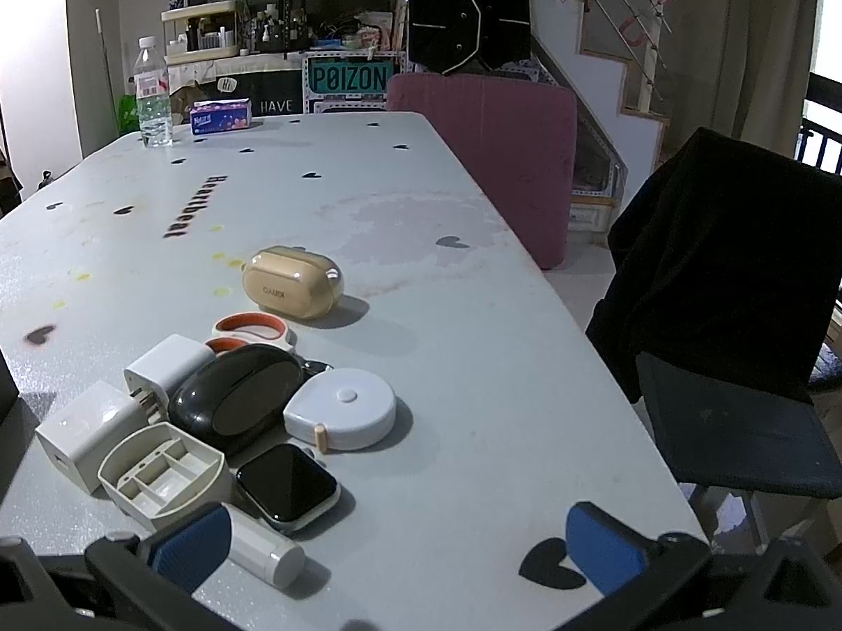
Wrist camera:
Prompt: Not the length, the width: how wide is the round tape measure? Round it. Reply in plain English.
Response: Best guess: 6 cm.

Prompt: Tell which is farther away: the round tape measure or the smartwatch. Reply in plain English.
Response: The round tape measure is further.

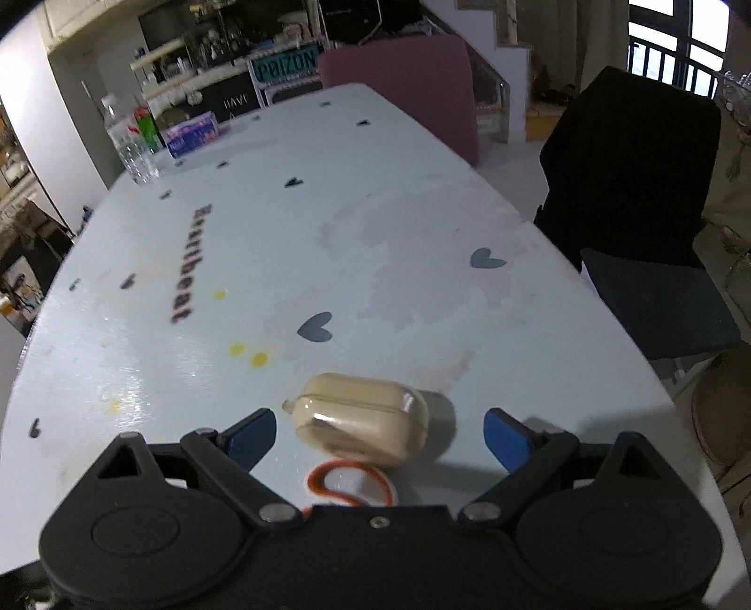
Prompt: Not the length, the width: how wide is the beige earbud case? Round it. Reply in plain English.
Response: Best guess: 4 cm.

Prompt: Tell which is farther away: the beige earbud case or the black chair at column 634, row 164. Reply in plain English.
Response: The black chair is further.

